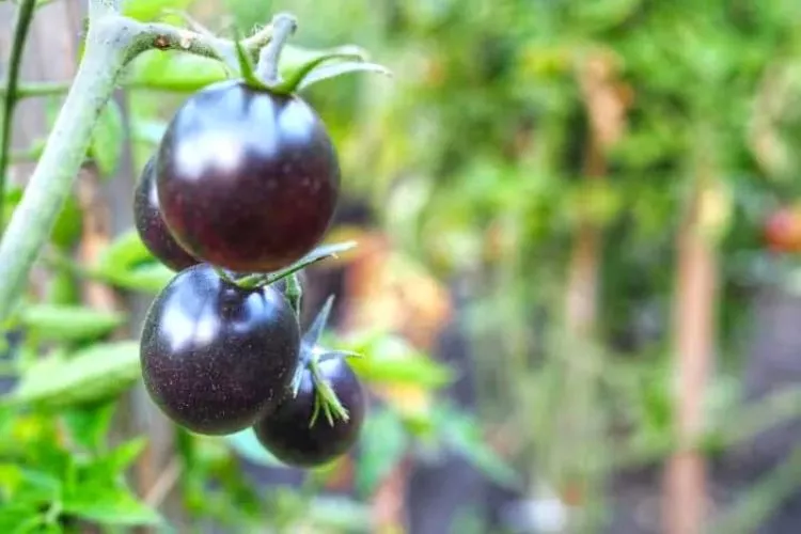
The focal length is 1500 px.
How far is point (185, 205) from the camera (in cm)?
29.8
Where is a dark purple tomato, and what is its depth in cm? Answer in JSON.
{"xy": [247, 178], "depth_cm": 29.8}
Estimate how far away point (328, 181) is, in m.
0.304
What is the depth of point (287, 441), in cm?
39.9
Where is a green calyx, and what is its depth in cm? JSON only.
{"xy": [301, 71], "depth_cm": 30.7}
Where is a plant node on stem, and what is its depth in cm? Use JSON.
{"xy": [276, 47], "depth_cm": 31.2}
